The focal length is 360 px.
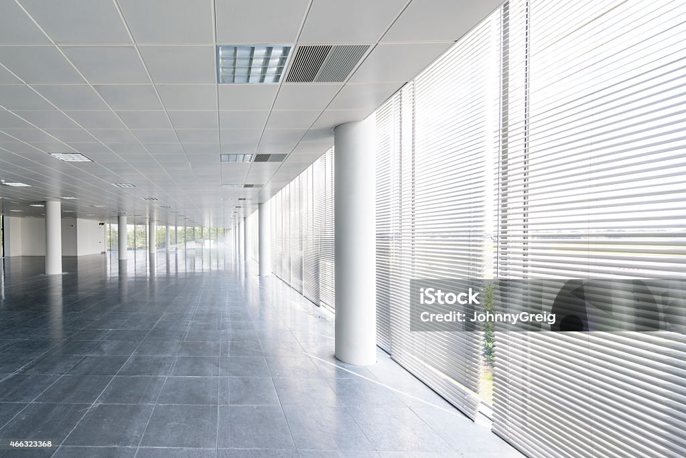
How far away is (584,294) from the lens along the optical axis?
235cm

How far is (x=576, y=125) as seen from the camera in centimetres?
243

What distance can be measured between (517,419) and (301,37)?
3.72 metres

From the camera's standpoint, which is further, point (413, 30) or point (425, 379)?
point (425, 379)

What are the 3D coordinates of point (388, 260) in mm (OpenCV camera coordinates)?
(685, 482, 5453)

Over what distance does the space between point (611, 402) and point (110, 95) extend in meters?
5.49

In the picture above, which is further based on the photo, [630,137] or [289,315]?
[289,315]

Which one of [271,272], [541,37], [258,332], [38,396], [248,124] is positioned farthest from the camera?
[271,272]

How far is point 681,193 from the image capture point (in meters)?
1.89

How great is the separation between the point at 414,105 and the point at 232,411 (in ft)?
13.8

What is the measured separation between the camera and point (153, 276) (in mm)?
16094

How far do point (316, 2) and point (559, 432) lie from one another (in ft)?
11.7

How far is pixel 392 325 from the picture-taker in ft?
17.6

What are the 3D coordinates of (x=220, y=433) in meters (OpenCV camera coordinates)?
(-1.13, 1.89, 3.33)

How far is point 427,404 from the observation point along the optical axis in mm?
3920

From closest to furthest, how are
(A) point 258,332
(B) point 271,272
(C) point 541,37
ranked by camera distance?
(C) point 541,37 < (A) point 258,332 < (B) point 271,272

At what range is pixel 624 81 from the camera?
83.6 inches

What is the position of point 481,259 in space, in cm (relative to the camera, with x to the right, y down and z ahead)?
(131, 29, 340)

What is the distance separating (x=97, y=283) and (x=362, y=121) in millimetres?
13431

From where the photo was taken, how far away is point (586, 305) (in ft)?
7.66

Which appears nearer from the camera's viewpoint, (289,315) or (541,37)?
(541,37)

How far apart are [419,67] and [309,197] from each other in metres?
6.94

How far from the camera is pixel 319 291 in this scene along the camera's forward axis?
9.50 m
